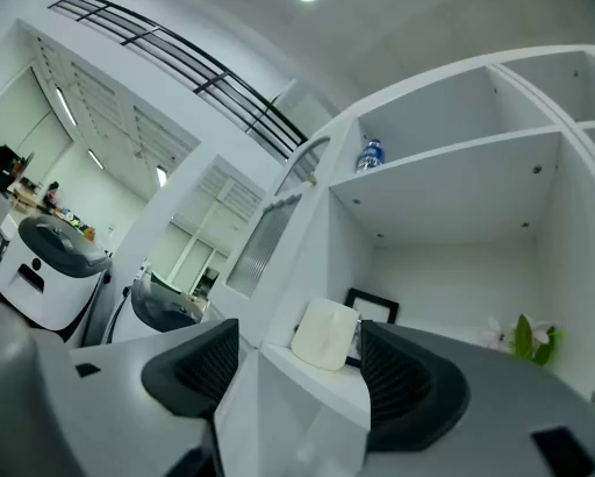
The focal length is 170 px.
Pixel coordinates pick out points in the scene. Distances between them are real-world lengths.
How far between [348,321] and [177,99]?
2.322 metres

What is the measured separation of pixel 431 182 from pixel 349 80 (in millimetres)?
3358

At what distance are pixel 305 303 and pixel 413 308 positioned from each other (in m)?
0.232

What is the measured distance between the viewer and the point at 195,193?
286.2cm

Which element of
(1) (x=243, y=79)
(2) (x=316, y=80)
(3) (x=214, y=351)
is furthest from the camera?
(2) (x=316, y=80)

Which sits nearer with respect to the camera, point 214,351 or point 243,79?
point 214,351

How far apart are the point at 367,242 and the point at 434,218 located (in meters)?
0.172

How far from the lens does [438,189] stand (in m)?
0.233

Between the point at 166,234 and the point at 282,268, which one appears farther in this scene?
the point at 166,234

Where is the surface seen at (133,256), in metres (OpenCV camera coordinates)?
(-1.355, 0.154, 1.134)

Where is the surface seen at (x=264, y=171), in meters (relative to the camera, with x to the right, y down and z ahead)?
(-0.365, -0.738, 1.848)

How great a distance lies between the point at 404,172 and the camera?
0.242 m

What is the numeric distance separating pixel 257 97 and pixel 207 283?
20.387ft

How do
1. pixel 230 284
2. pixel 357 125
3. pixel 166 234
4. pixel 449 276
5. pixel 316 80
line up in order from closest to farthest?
pixel 449 276, pixel 230 284, pixel 357 125, pixel 316 80, pixel 166 234

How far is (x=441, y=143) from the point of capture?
0.389m

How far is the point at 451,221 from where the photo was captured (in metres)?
0.271

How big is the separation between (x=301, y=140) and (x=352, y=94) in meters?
1.381

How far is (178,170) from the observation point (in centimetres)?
137.4

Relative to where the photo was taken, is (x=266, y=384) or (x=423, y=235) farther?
(x=423, y=235)

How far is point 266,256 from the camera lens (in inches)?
13.59

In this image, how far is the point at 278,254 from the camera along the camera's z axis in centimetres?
31.1

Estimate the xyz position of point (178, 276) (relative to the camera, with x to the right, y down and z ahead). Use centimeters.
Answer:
(-421.7, 135.3, 547.8)

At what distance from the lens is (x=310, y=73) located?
2.388 m
